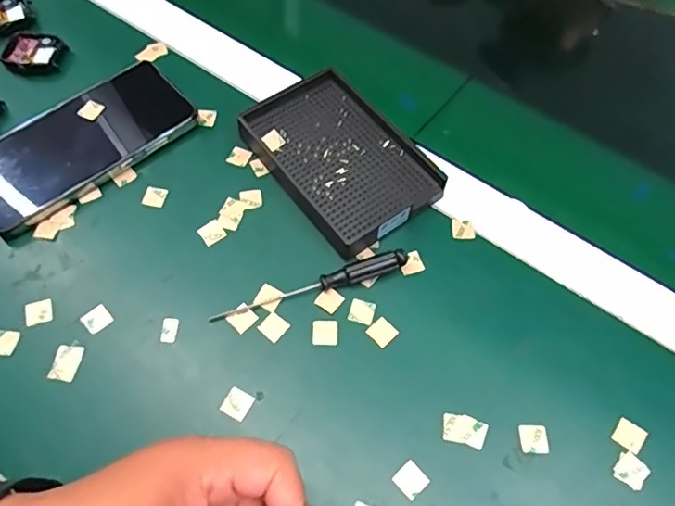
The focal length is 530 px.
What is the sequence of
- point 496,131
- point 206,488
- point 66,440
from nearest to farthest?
1. point 206,488
2. point 66,440
3. point 496,131

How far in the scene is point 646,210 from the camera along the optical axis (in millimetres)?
401

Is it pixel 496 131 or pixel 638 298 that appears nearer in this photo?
pixel 638 298

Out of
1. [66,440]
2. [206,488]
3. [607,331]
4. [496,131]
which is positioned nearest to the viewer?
[206,488]

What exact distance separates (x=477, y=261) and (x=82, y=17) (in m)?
0.402

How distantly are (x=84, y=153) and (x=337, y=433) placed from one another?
0.269m

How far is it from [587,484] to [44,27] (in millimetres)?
533

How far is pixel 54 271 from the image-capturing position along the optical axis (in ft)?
1.155

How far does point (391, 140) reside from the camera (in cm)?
39.1

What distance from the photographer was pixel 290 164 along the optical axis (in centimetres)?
38.5

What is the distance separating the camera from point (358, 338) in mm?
337

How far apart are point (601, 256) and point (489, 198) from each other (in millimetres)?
87

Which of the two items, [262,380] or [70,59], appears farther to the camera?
[70,59]

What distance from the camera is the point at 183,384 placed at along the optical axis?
32.0 cm

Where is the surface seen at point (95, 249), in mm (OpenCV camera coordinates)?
(-166, -2, 362)

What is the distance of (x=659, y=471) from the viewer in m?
0.301

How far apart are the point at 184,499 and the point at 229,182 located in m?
0.227

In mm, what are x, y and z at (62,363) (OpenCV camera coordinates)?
(-167, 67, 321)

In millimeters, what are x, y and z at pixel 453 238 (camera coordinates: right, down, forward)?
(82, -10, 372)

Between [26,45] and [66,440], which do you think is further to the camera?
[26,45]

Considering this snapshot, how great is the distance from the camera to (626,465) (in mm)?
302

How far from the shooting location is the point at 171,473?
229mm

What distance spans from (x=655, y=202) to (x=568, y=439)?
0.673 feet
